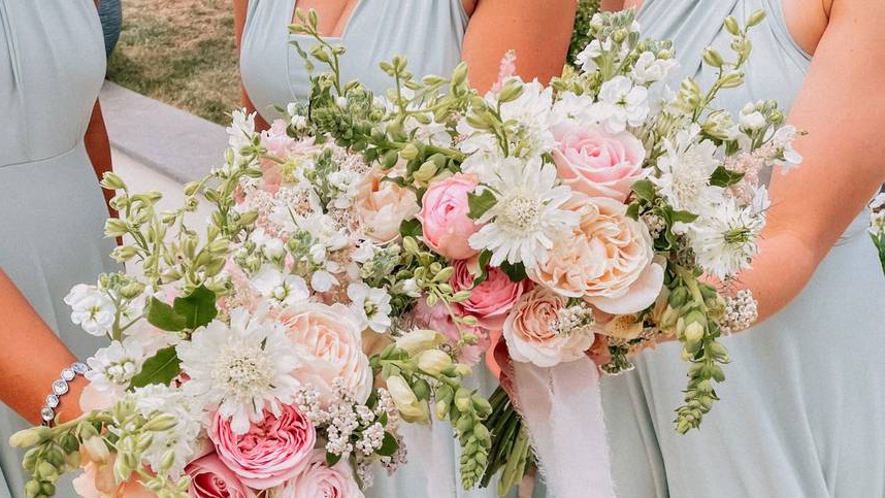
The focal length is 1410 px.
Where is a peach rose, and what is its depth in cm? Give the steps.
Pixel: (604, 260)
Edges: (572, 236), (656, 296)
Span in pixels = √((656 - 572)² + (296 - 236)²) = 103 px
Physical span ≈ 7.9 cm
Distance = focal length · physical span / span in pixels = 1410 · 7.9 / 103 = 108.1 cm
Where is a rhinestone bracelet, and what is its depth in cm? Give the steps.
Pixel: (60, 391)
Edges: (42, 424), (78, 362)
Span in pixels = √((78 - 42)² + (424 - 362)²) = 72 px
Physical span ≈ 6.0 cm
Distance = focal length · physical span / span in pixels = 1410 · 6.0 / 72 = 117.5 cm
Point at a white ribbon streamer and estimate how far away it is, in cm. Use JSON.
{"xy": [578, 464], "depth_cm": 116.6}
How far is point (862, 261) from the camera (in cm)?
155.2
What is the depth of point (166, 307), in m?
1.00
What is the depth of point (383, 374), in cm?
105.4
